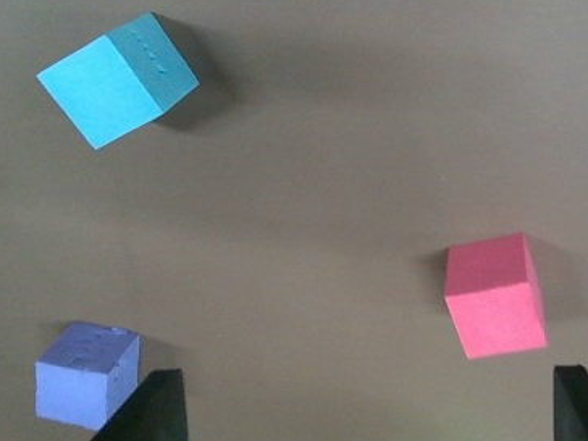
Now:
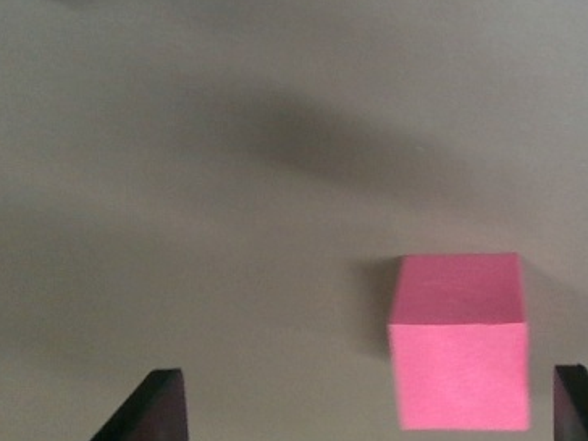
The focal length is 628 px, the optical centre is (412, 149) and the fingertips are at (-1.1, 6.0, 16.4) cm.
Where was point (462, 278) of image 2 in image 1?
[489, 257]
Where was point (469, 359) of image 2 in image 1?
[500, 310]
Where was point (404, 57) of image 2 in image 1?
[424, 122]
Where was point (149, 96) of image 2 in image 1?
[264, 179]
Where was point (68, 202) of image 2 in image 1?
[226, 255]
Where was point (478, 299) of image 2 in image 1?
[500, 269]
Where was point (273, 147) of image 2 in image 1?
[350, 195]
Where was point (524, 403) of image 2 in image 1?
[541, 330]
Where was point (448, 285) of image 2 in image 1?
[479, 263]
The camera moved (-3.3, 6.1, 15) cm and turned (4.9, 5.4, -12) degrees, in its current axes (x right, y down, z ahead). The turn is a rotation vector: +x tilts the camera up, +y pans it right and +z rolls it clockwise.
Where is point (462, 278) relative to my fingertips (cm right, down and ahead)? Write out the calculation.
Same point in image 1: (489, 257)
Lens distortion: small
Corrected for the turn = (489, 257) rotated by (-4.9, -5.4, 12) degrees = (401, 320)
Parallax in x = 401 - 462 = -61 px
Pixels from centre = 401 - 412 = -11 px
Depth = (focal length * move right - pixels from centre * move ahead) / parallax = (628 * (-3.3) - (-11) * 15) / (-61) = (-2072.4 - (-165)) / (-61) = -1907.4 / (-61) = 31.3 cm
Right of the camera = (x - centre x) * depth / focal length = (462 - 412) * 31.3 / 628 = 2.5 cm
Down from the camera = (y - centre y) * depth / focal length = (278 - 149) * 31.3 / 628 = 6.4 cm
Offset = (right, down, depth) - fingertips = (2.5, 6.4, 31.3) - (-1.1, 6.0, 16.4) = (3.6, 0.4, 14.9) cm
If I closed now, would that point be between the fingertips? no
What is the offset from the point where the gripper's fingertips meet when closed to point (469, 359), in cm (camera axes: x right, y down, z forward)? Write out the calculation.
Same point in image 1: (500, 310)
Lens distortion: small
Corrected for the turn = (500, 310) rotated by (-4.9, -5.4, 12) degrees = (401, 376)
Parallax in x = 401 - 469 = -68 px
Pixels from centre = 401 - 412 = -11 px
Depth = (focal length * move right - pixels from centre * move ahead) / parallax = (628 * (-3.3) - (-11) * 15) / (-68) = (-2072.4 - (-165)) / (-68) = -1907.4 / (-68) = 28.1 cm
Right of the camera = (x - centre x) * depth / focal length = (469 - 412) * 28.1 / 628 = 2.6 cm
Down from the camera = (y - centre y) * depth / focal length = (359 - 149) * 28.1 / 628 = 9.4 cm
Offset = (right, down, depth) - fingertips = (2.6, 9.4, 28.1) - (-1.1, 6.0, 16.4) = (3.7, 3.4, 11.7) cm
If I closed now, would that point be between the fingertips? no
